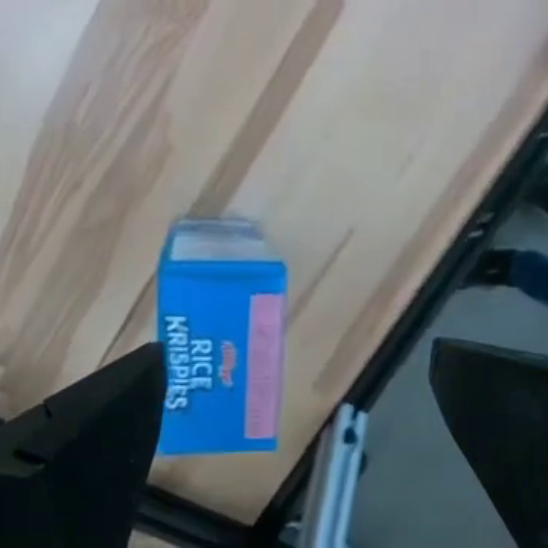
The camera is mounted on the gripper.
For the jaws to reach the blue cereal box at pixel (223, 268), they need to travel 2.0 centimetres to the left, 0.5 centimetres up and 5.1 centimetres forward.
